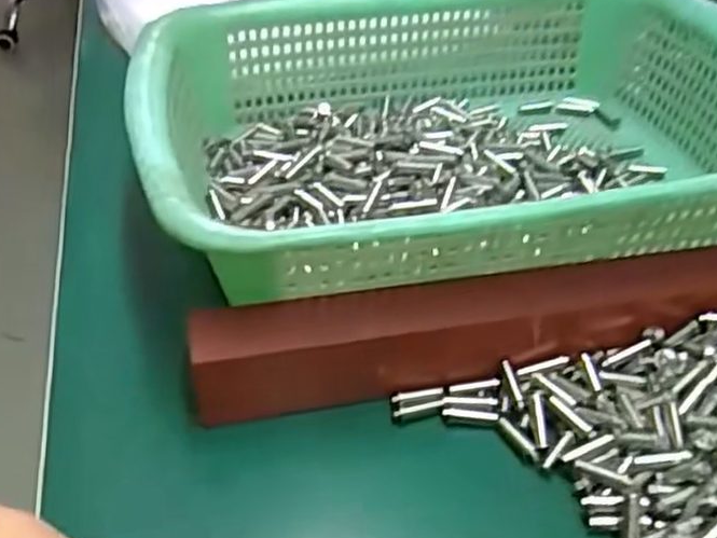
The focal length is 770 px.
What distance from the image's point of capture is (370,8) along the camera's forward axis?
17.37 inches

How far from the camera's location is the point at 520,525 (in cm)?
26.5

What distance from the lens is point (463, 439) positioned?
0.292m

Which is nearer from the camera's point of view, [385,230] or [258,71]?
[385,230]

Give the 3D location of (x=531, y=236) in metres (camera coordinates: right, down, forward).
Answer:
(0.067, -0.012, 0.300)

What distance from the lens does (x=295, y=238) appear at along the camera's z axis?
25.9cm

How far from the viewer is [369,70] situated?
0.456 meters

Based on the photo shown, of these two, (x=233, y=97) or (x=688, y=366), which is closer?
(x=688, y=366)

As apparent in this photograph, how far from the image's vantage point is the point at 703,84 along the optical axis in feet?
1.366

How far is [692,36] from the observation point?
0.423 m

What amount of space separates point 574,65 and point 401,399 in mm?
271

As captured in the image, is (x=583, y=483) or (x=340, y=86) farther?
(x=340, y=86)

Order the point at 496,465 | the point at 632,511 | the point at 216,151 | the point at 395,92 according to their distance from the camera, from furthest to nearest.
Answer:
the point at 395,92 > the point at 216,151 > the point at 496,465 > the point at 632,511

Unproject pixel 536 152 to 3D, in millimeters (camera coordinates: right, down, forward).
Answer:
(94, -61, 410)

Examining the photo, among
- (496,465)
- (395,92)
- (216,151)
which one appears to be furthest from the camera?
(395,92)

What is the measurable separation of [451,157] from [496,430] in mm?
138

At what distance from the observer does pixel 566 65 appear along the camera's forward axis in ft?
1.552

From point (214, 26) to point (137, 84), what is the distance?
10.3 cm

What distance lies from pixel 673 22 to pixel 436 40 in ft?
0.430

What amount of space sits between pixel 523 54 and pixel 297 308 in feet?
0.852

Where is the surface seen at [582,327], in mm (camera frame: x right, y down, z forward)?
(94, 25, 319)

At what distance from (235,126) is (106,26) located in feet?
0.579

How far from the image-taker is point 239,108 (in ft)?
1.457
